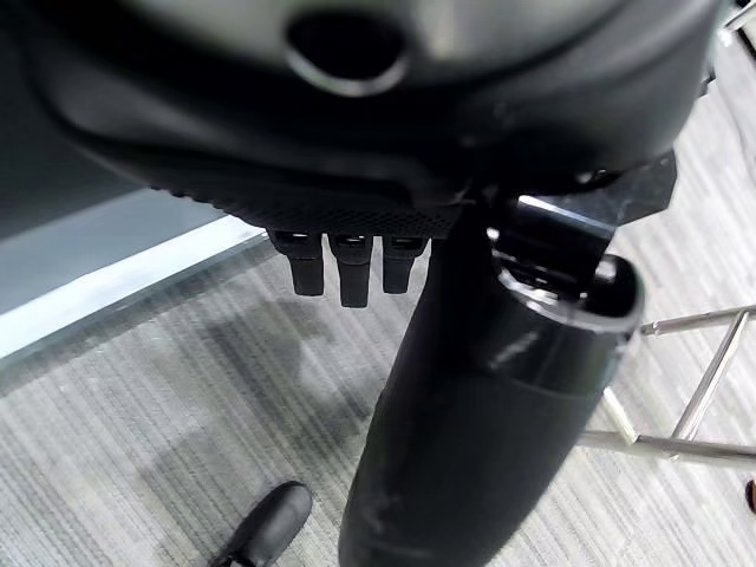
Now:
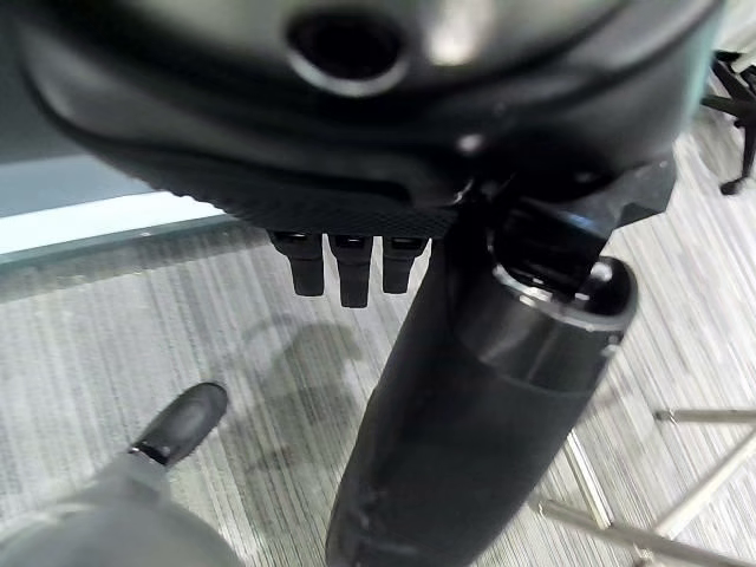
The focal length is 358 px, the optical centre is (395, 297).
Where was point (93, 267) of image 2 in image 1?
[102, 325]
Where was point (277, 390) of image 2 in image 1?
[324, 397]
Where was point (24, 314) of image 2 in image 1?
[47, 393]
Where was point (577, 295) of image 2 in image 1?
on the gripper
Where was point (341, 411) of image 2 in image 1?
hidden
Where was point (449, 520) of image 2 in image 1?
on the gripper
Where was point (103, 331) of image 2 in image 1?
[137, 388]
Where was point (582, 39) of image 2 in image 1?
on the gripper
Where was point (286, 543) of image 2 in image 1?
hidden
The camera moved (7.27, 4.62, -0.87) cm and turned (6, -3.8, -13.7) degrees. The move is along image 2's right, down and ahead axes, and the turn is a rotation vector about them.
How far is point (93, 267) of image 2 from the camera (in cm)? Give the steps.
Match in image 1: (102, 325)
Lens distortion: small
With the camera's turn undone = (102, 325) rotated by (-6, 3.8, 13.7) degrees = (136, 296)
Disparity in x = 136 − 93 = 43 px
Pixels from centre = 136 − 395 = -259 px
Depth = (focal length × move right − pixels from centre × move ahead) / disparity = (358 × 7.27 − (-259) × (-0.87)) / 43 = (2602.66 − 225.33) / 43 = 2377.33 / 43 = 55.3 cm
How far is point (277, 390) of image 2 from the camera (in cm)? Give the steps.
Match in image 1: (324, 397)
Lens distortion: small
With the camera's turn undone = (324, 397) rotated by (-6, 3.8, 13.7) degrees = (320, 419)
Disparity in x = 320 − 277 = 43 px
Pixels from centre = 320 − 395 = -75 px
Depth = (focal length × move right − pixels from centre × move ahead) / disparity = (358 × 7.27 − (-75) × (-0.87)) / 43 = (2602.66 − 65.25) / 43 = 2537.41 / 43 = 59.0 cm
